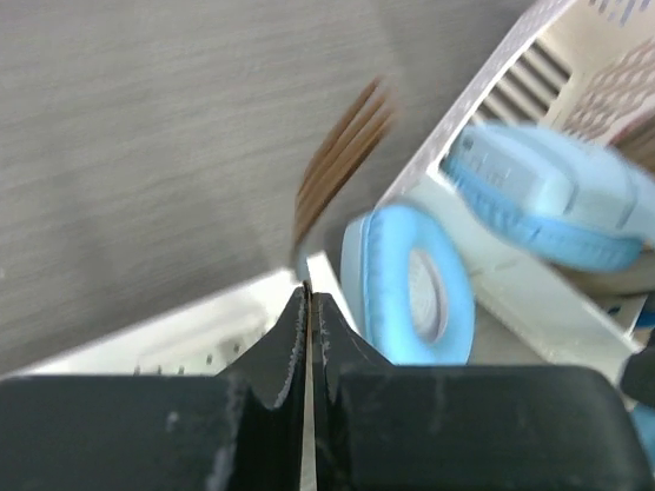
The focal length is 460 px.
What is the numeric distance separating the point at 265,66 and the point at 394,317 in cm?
21.7

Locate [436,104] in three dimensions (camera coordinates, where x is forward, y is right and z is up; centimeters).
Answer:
(38.8, 9.1, 11.9)

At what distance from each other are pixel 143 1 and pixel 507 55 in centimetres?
26.6

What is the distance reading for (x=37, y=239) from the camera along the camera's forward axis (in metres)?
0.284

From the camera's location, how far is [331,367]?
0.085 meters

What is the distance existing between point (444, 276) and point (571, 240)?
0.098 m

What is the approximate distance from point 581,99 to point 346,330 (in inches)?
15.51

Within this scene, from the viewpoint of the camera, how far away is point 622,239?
0.717ft

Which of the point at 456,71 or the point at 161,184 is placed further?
the point at 456,71

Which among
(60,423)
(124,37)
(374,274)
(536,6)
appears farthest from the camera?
(536,6)

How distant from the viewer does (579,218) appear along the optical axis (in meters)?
0.217

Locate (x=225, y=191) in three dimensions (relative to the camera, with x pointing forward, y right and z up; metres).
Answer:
(0.324, -0.071, 0.038)

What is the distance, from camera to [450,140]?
0.276 metres

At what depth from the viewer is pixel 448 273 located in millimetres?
306

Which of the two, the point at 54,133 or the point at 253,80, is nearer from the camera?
the point at 54,133

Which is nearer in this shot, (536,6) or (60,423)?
(60,423)

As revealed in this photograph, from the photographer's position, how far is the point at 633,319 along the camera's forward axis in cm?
28.5

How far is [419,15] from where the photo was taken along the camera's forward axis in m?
0.403

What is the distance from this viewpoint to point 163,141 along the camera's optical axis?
0.319 meters

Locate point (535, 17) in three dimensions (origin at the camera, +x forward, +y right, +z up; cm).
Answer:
(35.0, 15.9, 17.4)

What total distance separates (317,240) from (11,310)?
0.646ft

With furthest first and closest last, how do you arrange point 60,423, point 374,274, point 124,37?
point 124,37, point 374,274, point 60,423

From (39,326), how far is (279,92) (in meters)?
0.228
